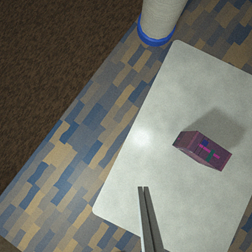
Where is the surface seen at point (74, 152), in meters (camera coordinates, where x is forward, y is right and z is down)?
(0.341, -0.121, 0.062)

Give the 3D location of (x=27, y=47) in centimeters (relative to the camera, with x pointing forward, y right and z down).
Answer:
(130.1, -87.4, -70.4)

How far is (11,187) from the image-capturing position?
333 millimetres

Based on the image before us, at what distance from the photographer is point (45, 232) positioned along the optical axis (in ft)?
1.079

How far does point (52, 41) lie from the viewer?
130.9 cm

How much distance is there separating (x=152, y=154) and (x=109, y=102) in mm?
160

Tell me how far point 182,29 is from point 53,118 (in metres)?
1.201

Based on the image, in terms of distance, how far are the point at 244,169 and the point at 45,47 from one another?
160.3 centimetres

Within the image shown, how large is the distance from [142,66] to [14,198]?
431 millimetres

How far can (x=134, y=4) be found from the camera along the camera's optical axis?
1.347 m

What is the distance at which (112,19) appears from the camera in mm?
1334

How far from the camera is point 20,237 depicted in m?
0.327

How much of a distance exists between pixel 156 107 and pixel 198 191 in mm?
220

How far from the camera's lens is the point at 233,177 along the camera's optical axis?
345mm

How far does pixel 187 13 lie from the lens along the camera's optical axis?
0.367m

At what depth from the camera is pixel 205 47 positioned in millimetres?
363

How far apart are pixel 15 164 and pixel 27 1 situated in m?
1.454

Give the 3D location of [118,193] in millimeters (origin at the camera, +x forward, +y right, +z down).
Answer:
(337, -18, 157)
